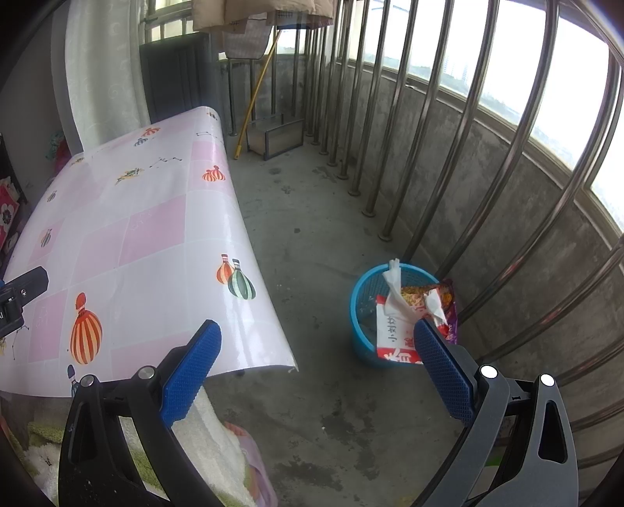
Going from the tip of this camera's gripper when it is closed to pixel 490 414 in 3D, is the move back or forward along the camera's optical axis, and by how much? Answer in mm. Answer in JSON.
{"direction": "back", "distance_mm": 87}

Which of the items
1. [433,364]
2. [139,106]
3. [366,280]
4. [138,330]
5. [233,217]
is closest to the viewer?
[433,364]

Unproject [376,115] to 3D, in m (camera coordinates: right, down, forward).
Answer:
(0.241, -0.578, 0.845)

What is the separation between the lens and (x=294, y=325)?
65.8 cm

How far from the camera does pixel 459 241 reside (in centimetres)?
52.2

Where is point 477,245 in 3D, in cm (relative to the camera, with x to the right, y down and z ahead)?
(47.4, -3.4, 60.0)

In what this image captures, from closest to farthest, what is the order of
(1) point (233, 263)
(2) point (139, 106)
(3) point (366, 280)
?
(1) point (233, 263) < (3) point (366, 280) < (2) point (139, 106)

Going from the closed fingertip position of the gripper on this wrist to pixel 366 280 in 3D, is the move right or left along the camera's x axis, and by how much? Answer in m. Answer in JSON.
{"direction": "right", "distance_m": 0.104}

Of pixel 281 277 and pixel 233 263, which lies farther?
pixel 281 277

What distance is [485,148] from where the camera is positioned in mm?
486

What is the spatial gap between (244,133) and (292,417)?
1.394 m

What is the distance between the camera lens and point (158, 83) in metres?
0.656

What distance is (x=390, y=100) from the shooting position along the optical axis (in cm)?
74.3

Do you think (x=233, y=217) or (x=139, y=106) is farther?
(x=139, y=106)

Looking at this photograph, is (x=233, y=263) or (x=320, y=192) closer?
(x=233, y=263)

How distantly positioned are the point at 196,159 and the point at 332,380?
58.1cm

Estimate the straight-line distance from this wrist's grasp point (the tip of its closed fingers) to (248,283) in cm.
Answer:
11.5

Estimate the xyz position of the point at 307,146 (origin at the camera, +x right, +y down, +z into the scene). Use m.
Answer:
(-0.062, -0.680, 1.370)

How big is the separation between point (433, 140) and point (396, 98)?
18.8cm

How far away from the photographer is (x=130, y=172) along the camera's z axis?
332 mm

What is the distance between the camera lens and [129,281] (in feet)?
0.627

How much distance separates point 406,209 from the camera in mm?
901

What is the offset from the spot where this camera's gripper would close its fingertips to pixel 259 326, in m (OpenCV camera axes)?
(-0.050, 0.022, 0.063)

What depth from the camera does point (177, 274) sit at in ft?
0.659

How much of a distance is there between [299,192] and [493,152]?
79.9 cm

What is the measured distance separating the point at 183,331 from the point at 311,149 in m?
1.372

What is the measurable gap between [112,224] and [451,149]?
682 mm
